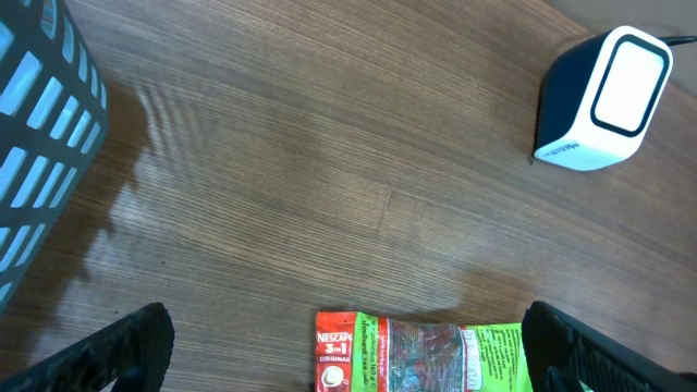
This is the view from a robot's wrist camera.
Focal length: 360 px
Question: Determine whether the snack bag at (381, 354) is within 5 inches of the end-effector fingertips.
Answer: no

